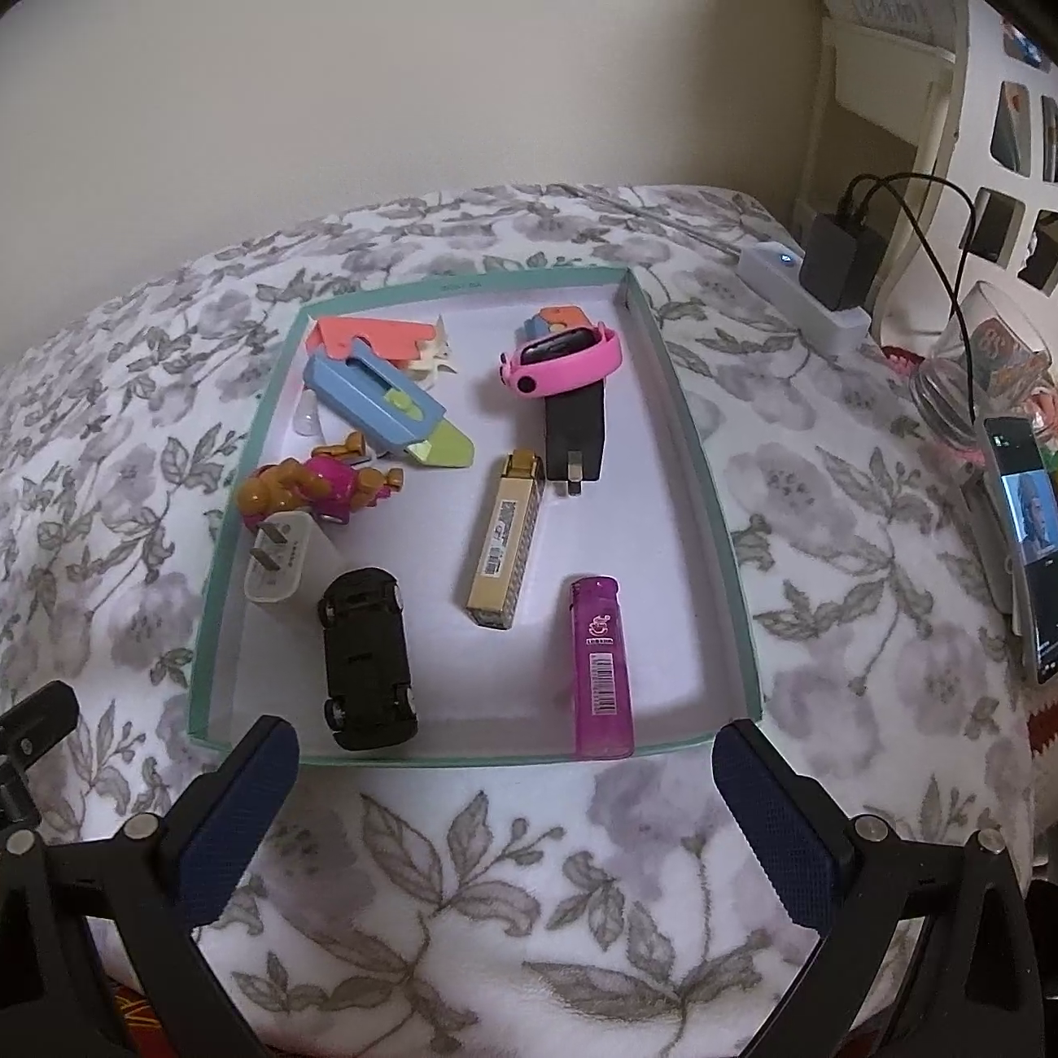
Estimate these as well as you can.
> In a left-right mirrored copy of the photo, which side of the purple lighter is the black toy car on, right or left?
right
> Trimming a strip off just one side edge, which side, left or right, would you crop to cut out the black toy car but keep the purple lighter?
left
